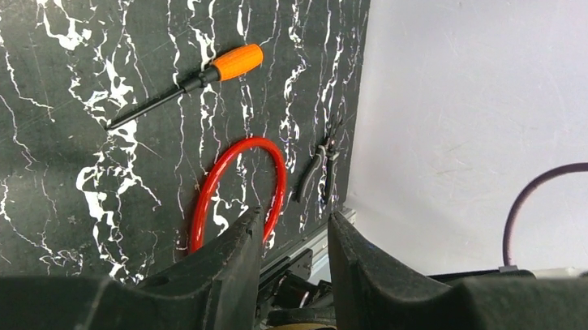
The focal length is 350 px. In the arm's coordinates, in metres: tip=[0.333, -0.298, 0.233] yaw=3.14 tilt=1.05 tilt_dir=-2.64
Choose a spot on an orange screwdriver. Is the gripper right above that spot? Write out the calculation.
Orange screwdriver: at (242, 58)
Where the gripper would land: (49, 127)
Offset right in the image ≈ 0.187 m
Offset up in the image ≈ 0.030 m
Image right, in the arm's axes = (cos(yaw), sin(yaw)) = (cos(3.14), sin(3.14)) = (-1.000, 0.002)
Image up, in the arm's axes = (-sin(yaw), cos(yaw)) = (-0.002, -1.000)
Move = offset right × image right + offset up × image up = 0.187 × (-1.000, 0.002) + 0.030 × (-0.002, -1.000) = (-0.187, -0.030) m
Target = tip + move = (0.333, -0.298) + (-0.187, -0.030) = (0.146, -0.328) m
Length of the move = √((-0.187)² + (-0.030)²) = 0.189 m
Lined up (within 0.02 m)? 0.189 ≥ 0.02, so no
